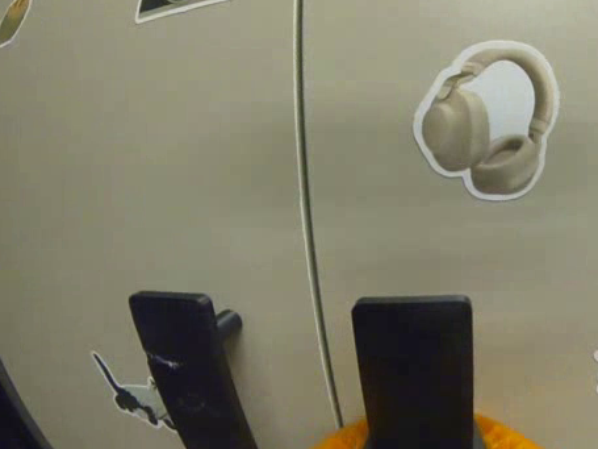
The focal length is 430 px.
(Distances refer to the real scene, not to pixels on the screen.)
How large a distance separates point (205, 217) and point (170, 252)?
2.2 centimetres

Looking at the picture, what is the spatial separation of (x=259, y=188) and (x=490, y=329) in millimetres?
87

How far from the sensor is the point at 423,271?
11.9 centimetres

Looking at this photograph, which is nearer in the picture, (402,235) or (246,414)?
(402,235)

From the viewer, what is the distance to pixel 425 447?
9.3 cm

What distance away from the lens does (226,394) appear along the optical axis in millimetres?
116

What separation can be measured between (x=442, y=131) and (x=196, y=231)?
0.087 meters

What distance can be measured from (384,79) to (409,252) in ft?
0.190

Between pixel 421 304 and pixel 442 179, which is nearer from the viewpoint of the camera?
pixel 421 304

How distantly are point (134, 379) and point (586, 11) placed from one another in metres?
0.234

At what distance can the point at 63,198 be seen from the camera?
16.3cm

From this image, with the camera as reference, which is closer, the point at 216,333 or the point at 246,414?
the point at 216,333

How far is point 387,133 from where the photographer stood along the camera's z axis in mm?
116

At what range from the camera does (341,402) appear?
0.137 meters

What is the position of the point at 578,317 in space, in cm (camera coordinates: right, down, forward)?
(8.4, 3.4, 10.6)

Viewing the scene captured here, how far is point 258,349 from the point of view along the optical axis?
0.468ft

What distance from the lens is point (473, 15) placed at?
0.101m

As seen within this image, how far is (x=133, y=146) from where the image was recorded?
0.145 metres

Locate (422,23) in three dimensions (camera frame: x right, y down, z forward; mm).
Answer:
(32, -67, 107)

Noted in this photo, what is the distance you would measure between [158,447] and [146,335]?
0.107 metres

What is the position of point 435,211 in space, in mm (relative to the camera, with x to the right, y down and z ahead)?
(39, -4, 115)
